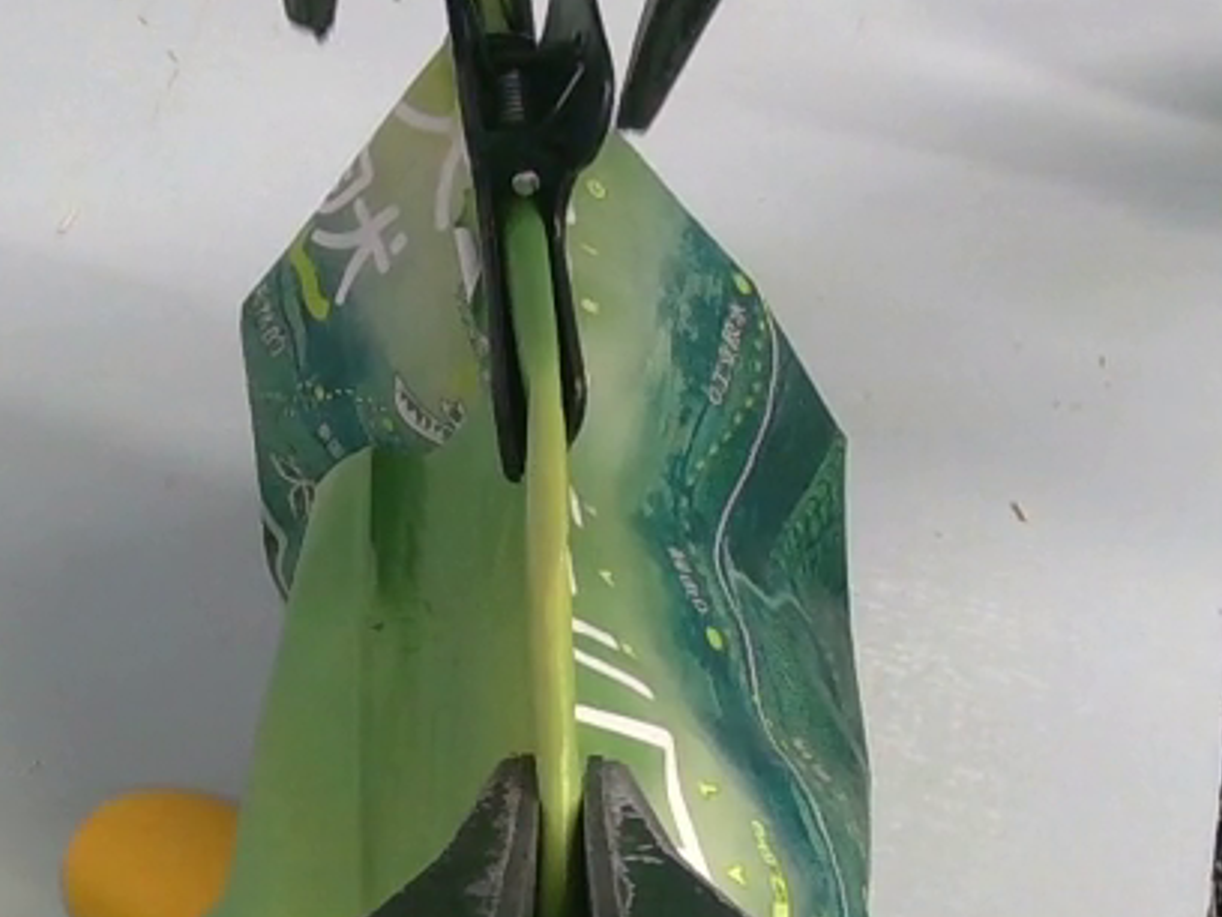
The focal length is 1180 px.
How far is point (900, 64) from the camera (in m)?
0.431
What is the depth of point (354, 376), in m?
0.237
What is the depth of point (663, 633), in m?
0.204
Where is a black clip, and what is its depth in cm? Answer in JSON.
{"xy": [534, 88], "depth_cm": 17.5}
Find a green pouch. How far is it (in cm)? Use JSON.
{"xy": [687, 633], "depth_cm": 21.3}
